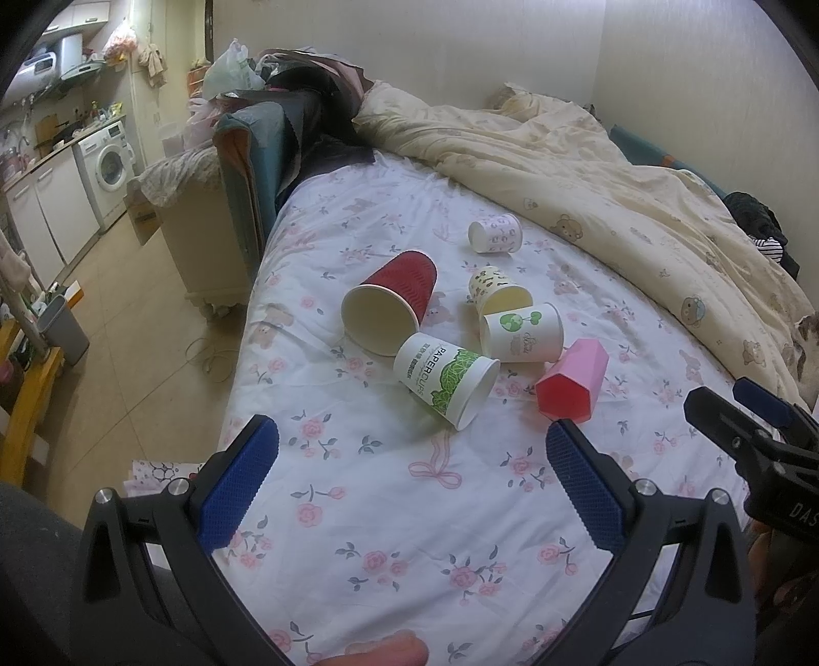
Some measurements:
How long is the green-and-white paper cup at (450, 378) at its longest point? 9.6cm
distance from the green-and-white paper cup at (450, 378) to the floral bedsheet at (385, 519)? 12.8cm
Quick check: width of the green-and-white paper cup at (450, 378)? 5.6cm
